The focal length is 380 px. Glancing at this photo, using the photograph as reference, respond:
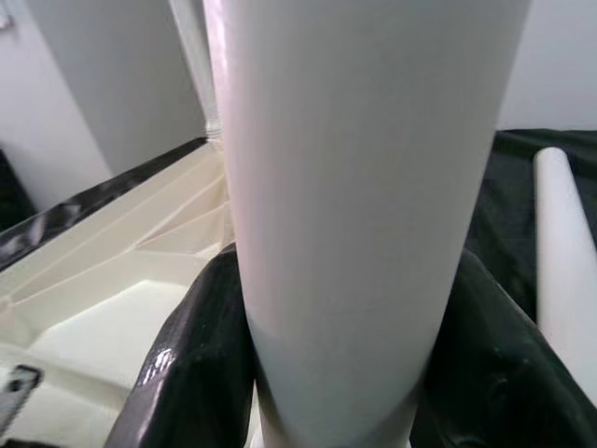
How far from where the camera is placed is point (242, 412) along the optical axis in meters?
0.06

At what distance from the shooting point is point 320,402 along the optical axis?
0.200 feet

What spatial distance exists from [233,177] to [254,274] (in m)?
0.01

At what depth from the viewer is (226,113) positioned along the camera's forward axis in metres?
0.05

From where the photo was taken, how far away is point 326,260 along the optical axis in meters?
0.05

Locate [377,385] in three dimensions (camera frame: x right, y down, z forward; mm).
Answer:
(13, 26, 59)

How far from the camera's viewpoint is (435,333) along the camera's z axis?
0.201 ft

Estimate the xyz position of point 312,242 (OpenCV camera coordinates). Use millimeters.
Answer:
(2, 3, 51)

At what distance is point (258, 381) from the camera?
6.8 centimetres

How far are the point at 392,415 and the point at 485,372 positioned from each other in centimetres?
1.8

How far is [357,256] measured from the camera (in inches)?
2.02

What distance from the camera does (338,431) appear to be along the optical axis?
0.208ft

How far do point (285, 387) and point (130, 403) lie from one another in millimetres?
24

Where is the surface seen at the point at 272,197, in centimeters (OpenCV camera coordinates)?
(-0.3, -0.3, 5.2)

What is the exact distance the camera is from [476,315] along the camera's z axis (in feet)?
0.19

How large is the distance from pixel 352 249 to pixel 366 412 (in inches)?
1.19
